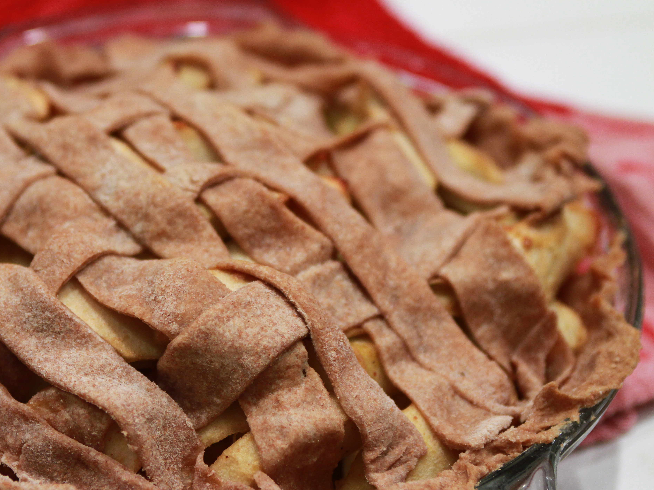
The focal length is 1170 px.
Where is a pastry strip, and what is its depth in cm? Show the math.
Pixel: (351, 244)
Edge pixels: (159, 78), (508, 403)
Apparent size = √((508 - 159)² + (403 - 78)²) = 477 px
True size ≈ 14.4 cm
Distance from the camera = focal length × true size / apparent size = 1170 × 14.4 / 477 = 35.3 cm
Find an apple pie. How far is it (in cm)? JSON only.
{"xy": [217, 289], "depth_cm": 32.5}
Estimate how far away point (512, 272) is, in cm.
36.0
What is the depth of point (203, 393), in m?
0.32
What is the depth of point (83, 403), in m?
0.32
